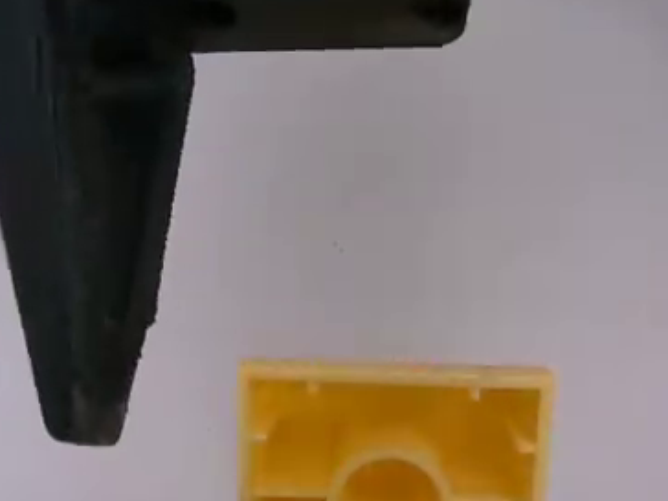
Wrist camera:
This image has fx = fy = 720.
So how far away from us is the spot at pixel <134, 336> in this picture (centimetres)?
9.6 cm
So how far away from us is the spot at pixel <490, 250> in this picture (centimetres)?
31.5 cm
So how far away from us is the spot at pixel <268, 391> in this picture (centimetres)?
7.3 cm
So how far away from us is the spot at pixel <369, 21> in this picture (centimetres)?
13.0 cm
